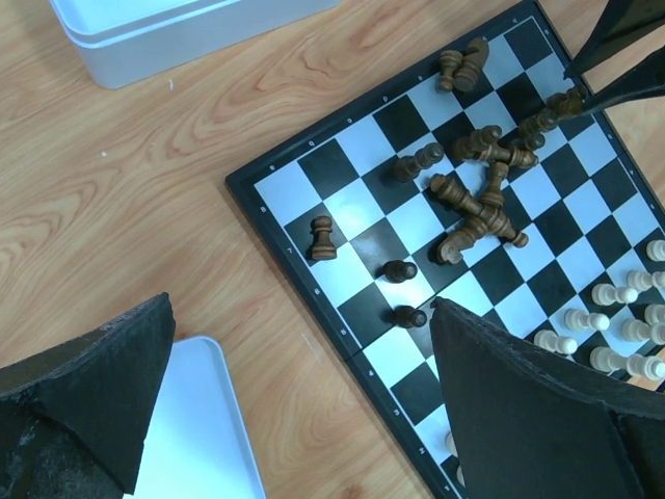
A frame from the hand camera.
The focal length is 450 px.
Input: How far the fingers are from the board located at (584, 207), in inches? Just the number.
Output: 11.4
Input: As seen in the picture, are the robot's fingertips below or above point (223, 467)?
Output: above
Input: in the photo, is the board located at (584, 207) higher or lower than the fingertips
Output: higher
